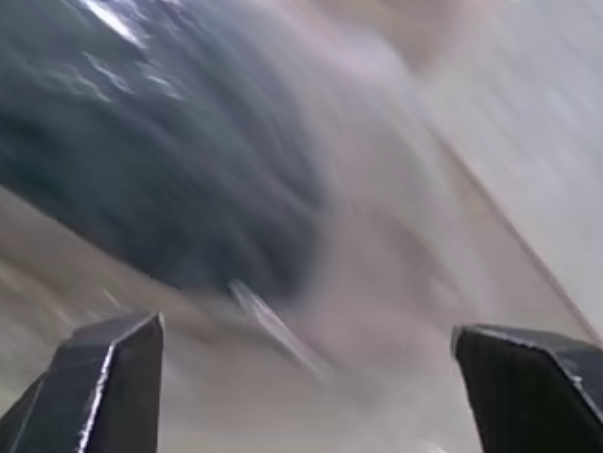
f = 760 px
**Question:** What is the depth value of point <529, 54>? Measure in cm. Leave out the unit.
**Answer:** 36

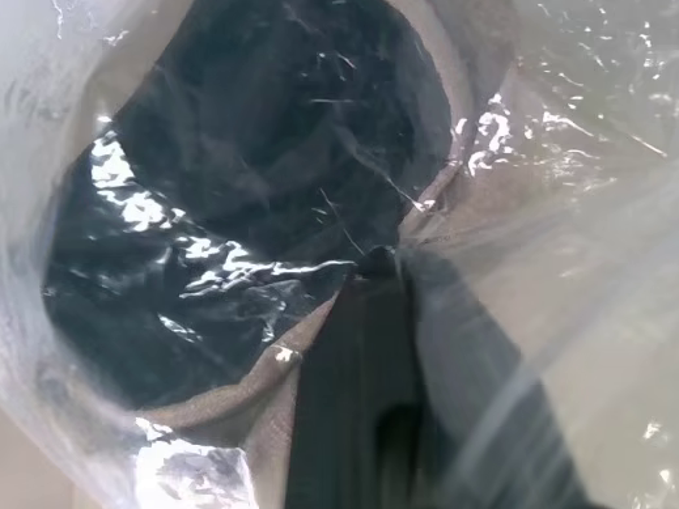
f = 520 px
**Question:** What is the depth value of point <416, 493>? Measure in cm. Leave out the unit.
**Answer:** 7

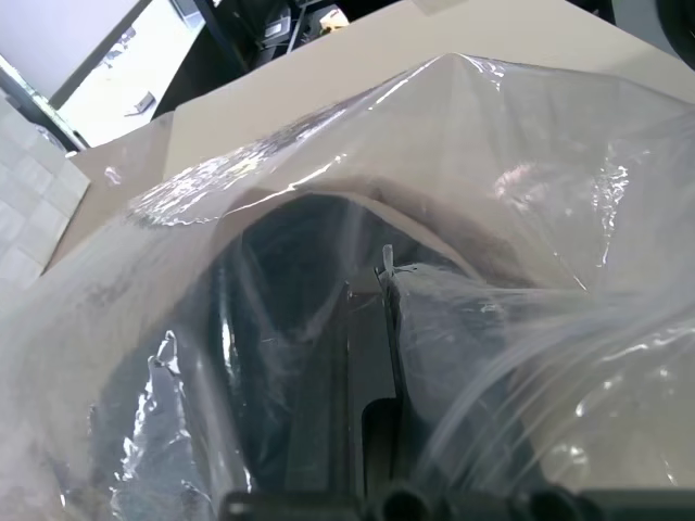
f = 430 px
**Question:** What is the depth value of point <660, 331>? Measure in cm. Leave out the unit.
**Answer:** 12

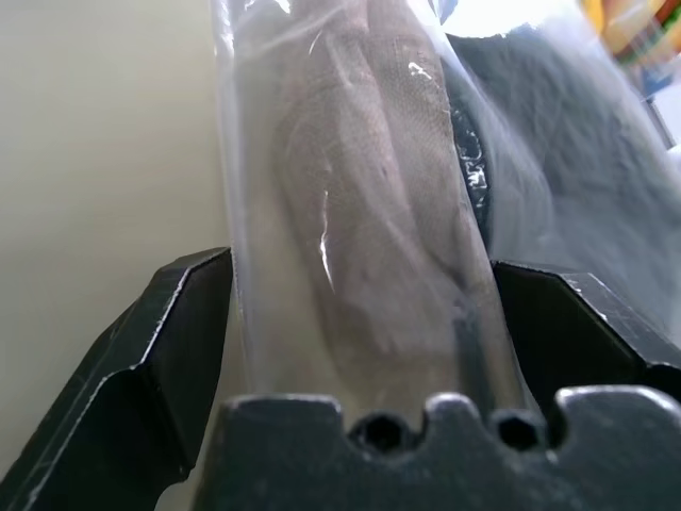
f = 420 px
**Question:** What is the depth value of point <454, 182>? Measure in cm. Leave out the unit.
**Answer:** 10

